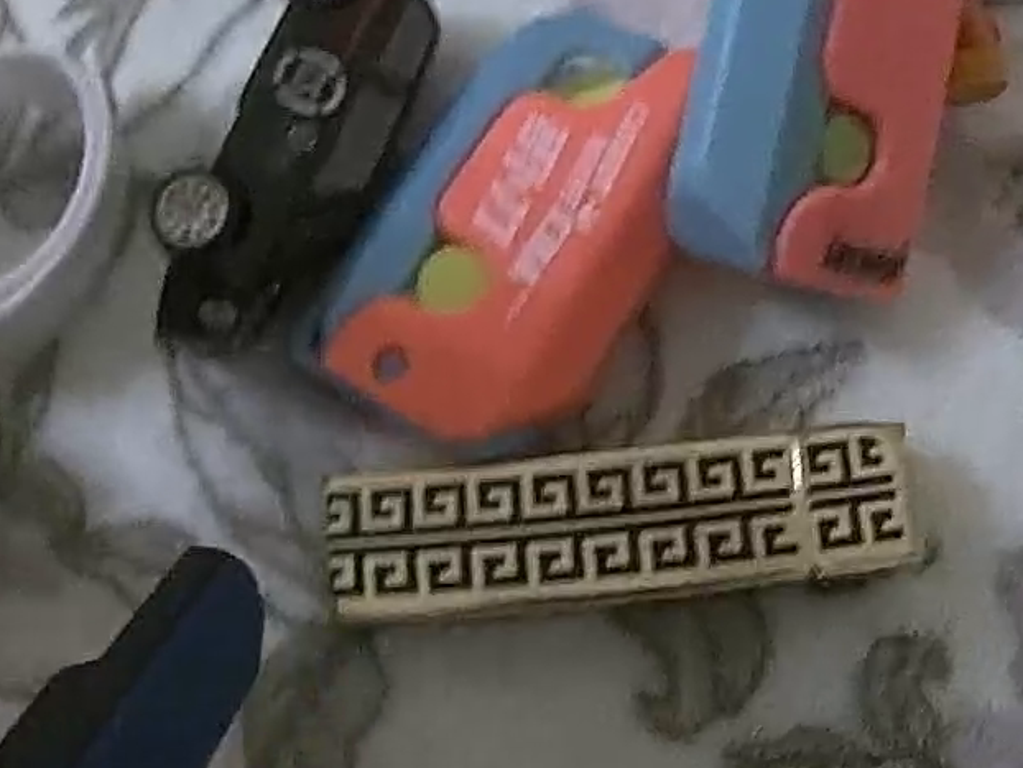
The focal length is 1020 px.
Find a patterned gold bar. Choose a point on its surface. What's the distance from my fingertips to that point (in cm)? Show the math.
Where the fingertips would meet: pixel (665, 545), depth ≈ 12.9 cm
Patterned gold bar: pixel (624, 540), depth ≈ 12.8 cm
Ahead = object depth - fingertip depth = 12.8 - 12.9 = -0.1 cm
Right of the fingertips ≈ -0.5 cm
Down from the fingertips ≈ -0.1 cm
Total distance = sqrt(ahead^2 + right^2 + down^2) = sqrt((-0.1)^2 + (-0.5)^2 + (-0.1)^2) = 0.5 cm
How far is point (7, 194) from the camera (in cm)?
16.6
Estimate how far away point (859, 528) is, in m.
0.129
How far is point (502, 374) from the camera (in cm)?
13.1
